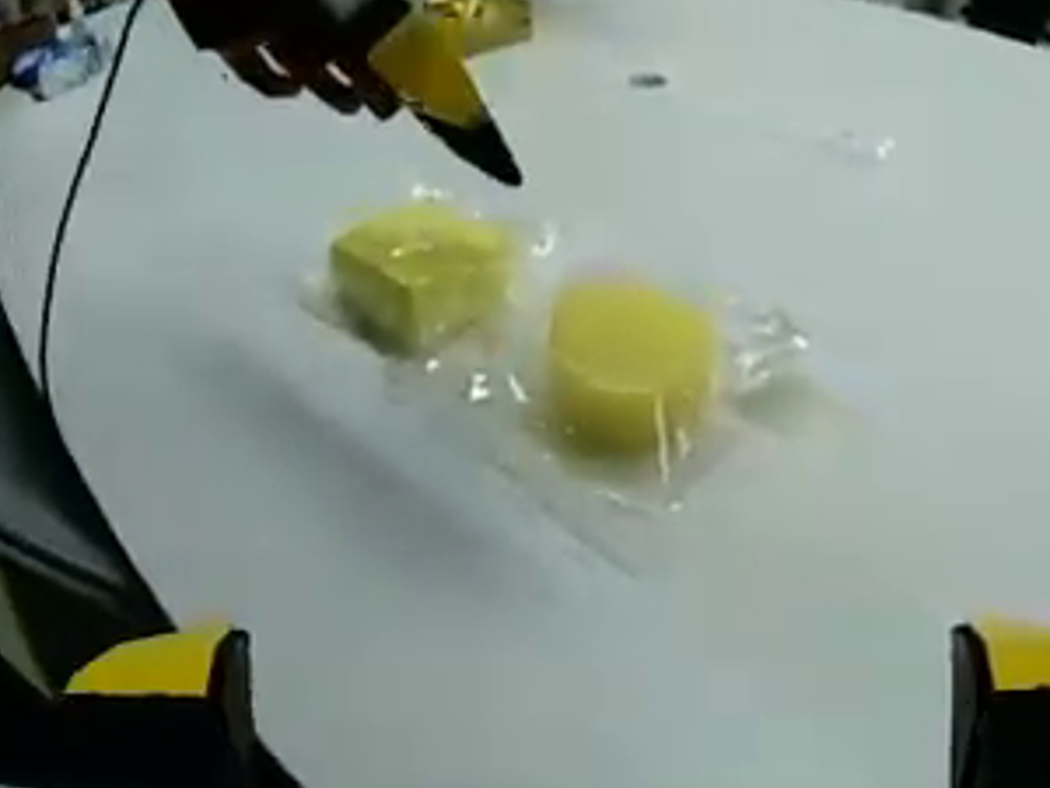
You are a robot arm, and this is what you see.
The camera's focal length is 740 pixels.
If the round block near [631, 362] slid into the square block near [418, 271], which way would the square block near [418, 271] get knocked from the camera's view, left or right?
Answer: left
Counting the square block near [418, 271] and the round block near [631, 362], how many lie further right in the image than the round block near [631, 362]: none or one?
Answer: none
